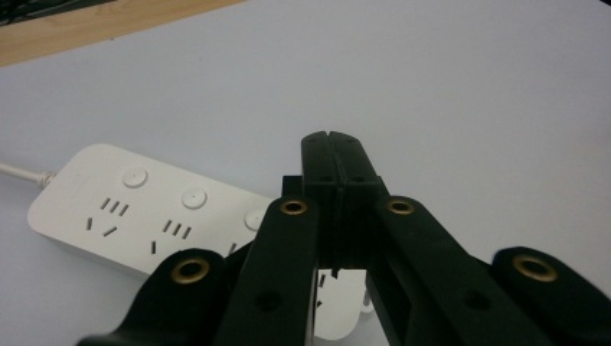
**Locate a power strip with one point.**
(136,209)

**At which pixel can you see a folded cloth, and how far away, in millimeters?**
This image doesn't seem to have a folded cloth in it.

